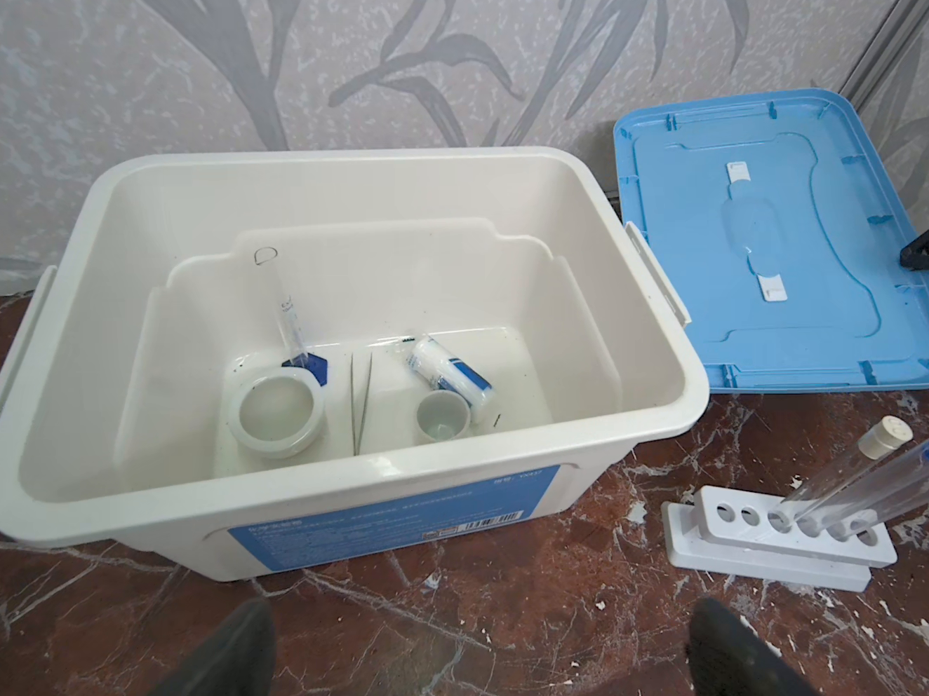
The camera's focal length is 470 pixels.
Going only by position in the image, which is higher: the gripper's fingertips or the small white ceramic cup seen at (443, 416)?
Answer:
the small white ceramic cup seen at (443, 416)
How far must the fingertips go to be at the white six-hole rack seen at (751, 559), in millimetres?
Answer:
352
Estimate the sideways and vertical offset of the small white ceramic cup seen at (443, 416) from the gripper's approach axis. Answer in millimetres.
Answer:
29 to the left, then 136 down
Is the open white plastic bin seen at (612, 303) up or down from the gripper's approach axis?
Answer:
down
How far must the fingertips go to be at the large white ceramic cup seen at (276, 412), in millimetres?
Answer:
325
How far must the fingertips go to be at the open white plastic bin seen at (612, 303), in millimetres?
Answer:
251
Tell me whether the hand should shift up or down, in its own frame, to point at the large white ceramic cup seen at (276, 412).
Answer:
down
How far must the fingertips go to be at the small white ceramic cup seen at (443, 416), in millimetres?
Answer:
313
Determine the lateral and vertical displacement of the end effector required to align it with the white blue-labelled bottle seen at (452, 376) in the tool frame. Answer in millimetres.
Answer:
21 to the left, then 107 down
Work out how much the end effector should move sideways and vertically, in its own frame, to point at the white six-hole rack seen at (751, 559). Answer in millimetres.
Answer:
210 to the right, then 204 down
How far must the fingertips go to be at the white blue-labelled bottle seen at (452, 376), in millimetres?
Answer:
316
